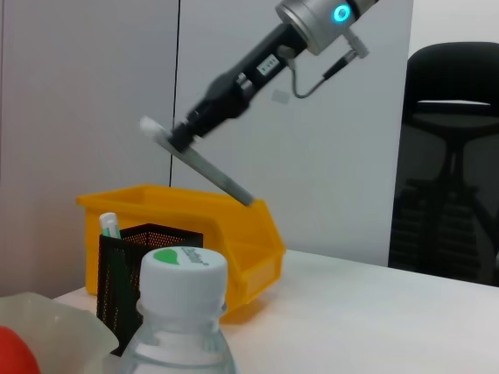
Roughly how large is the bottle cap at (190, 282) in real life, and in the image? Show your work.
Physical span ≈ 3.1 cm
Edges: (140, 282), (226, 282)
Span in the image = 226 - 140 = 86 px
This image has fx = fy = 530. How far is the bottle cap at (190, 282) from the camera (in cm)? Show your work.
Depth = focal length · physical span / span in the image = 530 · 3.1 / 86 = 19.1 cm
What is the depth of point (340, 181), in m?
0.896
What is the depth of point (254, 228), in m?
0.676
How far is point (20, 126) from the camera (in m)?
0.620
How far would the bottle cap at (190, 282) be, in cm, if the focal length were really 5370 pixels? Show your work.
Depth = focal length · physical span / span in the image = 5370 · 3.1 / 86 = 193.6 cm
